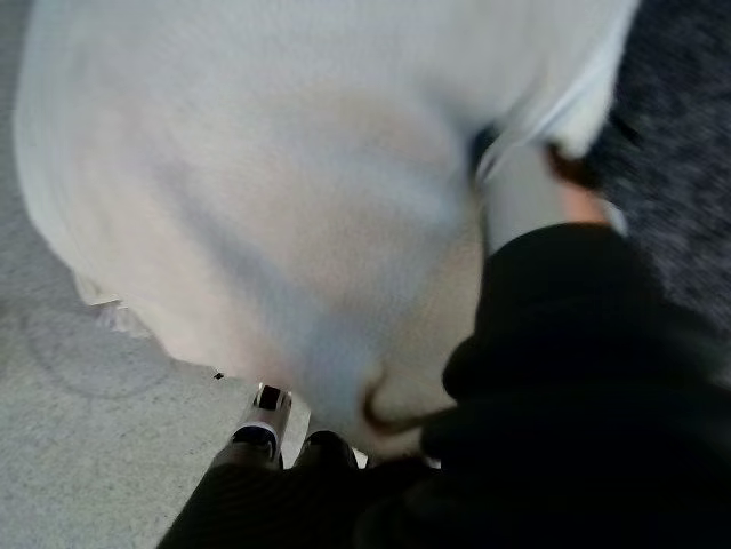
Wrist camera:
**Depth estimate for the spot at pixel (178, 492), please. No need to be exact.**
Roughly 30 centimetres from the viewpoint.

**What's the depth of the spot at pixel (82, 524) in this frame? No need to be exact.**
That's 27 centimetres.

